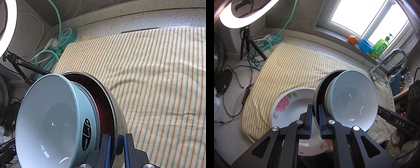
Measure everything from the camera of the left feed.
Q1. Which is nearer in depth, the yellow striped cloth located at (201, 100) or the blue bowl located at (50, 125)? Tell me briefly.
A1. The nearer one is the blue bowl.

Q2. Length of the straight line joining the point at (146, 4) and the blue bowl located at (50, 125)? Tell me briefly.
A2. It's about 44.8cm.

Q3. By what amount is the point at (20, 12) deeper than the point at (146, 4)? Tell me briefly.
A3. About 10.7cm.

Q4. Check if the point at (136, 33) is closer to camera than the point at (85, 103). Yes or no?
A4. no

Q5. What's the z-distance of the point at (105, 149) from the camera? Tell me briefly.
A5. 9.4cm.

Q6. Is the point at (135, 75) less than 50cm from the camera? Yes or no?
A6. yes

Q7. Find the distance between the point at (80, 39) and the camera. Tell me briefly.
A7. 53.9cm or so.

